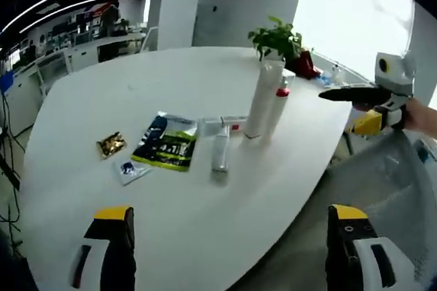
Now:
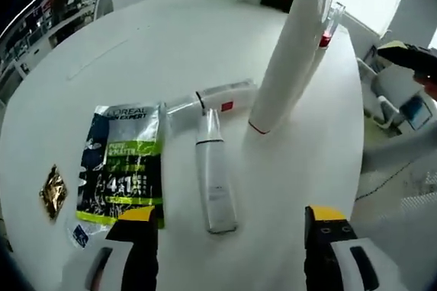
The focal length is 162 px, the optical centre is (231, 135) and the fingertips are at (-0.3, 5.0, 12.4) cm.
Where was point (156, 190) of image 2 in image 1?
[189, 154]
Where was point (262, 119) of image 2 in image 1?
[249, 129]
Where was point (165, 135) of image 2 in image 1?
[199, 134]
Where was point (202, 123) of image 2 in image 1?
[220, 131]
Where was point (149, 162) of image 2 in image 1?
[188, 142]
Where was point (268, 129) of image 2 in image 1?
[253, 136]
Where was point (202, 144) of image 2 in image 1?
[218, 137]
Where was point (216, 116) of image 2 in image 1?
[228, 129]
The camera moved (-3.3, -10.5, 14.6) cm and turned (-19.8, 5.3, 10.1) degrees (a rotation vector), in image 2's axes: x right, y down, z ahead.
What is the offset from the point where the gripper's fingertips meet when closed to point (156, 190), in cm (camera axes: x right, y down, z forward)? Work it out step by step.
In image 1: (189, 154)
Lens distortion: noticeable, but triangulation still works here
Corrected for the turn = (189, 154) rotated by (19.8, -5.3, -10.1) degrees = (171, 106)
Disparity in y = 106 - 190 = -84 px
Pixels from centre = 106 - 135 = -29 px
Depth = (focal length * move down - pixels from centre * move ahead) / disparity = (162 * (-10.5) - (-29) * 14.6) / (-84) = (-1701 - (-423.4)) / (-84) = -1277.6 / (-84) = 15.2 cm
Right of the camera ≈ -7.9 cm
Down from the camera ≈ 5.9 cm
Offset = (right, down, depth) - fingertips = (-7.9, 5.9, 15.2) - (-0.3, 5.0, 12.4) = (-7.6, 0.9, 2.8) cm
Is that point where the fingertips would close? no
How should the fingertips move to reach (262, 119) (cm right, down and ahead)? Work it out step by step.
In image 1: (249, 129)
Lens distortion: small
Corrected for the turn = (249, 129) rotated by (19.8, -5.3, -10.1) degrees = (228, 68)
Disparity in y = 68 - 119 = -51 px
Pixels from centre = 68 - 135 = -67 px
Depth = (focal length * move down - pixels from centre * move ahead) / disparity = (162 * (-10.5) - (-67) * 14.6) / (-51) = (-1701 - (-978.2)) / (-51) = -722.8 / (-51) = 14.2 cm
Right of the camera = (x - centre x) * depth / focal length = (262 - 231) * 14.2 / 162 = 2.7 cm
Down from the camera = (y - centre y) * depth / focal length = (119 - 135) * 14.2 / 162 = -1.4 cm
Offset = (right, down, depth) - fingertips = (2.7, -1.4, 14.2) - (-0.3, 5.0, 12.4) = (3.0, -6.4, 1.8) cm
Is that point where the fingertips would close? no
